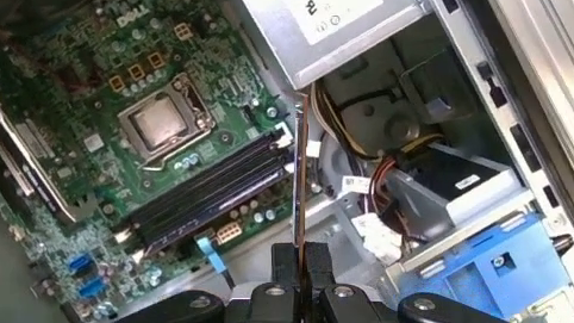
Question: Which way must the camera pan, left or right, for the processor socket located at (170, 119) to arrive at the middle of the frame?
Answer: left

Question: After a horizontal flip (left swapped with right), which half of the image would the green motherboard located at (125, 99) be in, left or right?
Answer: right

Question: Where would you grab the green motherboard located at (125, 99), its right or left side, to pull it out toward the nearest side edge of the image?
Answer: left

